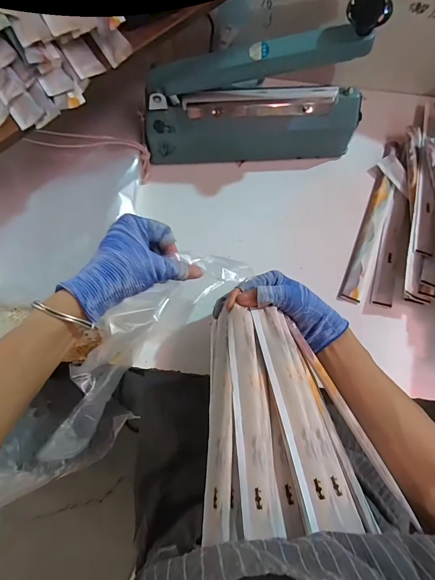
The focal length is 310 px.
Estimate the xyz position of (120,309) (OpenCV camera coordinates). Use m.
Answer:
(-0.137, 0.028, 0.453)

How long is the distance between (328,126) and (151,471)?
55.7 cm

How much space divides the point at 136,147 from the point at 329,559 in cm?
51.6

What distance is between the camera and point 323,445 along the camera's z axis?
0.28 m

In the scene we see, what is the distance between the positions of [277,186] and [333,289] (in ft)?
0.62

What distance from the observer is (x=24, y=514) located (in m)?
0.81

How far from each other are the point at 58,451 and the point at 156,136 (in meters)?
0.43

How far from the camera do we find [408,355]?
0.45 metres

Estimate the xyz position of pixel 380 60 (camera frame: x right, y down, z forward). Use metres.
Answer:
(0.253, -0.355, 0.492)

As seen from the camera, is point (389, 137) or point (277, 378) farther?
point (389, 137)

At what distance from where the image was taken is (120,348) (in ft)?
1.45

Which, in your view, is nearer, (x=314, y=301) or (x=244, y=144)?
(x=314, y=301)

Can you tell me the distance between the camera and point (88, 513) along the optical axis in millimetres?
826

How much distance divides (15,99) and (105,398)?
353 millimetres

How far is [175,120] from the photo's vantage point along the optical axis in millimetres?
450

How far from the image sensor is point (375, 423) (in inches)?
12.18

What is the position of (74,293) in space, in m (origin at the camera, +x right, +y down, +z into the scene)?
(-0.118, 0.004, 0.265)

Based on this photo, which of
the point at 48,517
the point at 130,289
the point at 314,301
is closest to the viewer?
the point at 130,289

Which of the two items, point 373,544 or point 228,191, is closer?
point 373,544

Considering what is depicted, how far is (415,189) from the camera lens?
47.5cm

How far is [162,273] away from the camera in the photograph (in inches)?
12.33

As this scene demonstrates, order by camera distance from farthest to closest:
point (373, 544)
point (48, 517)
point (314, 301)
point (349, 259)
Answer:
point (48, 517) > point (349, 259) > point (314, 301) > point (373, 544)

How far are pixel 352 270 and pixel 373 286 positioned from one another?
3.8 cm
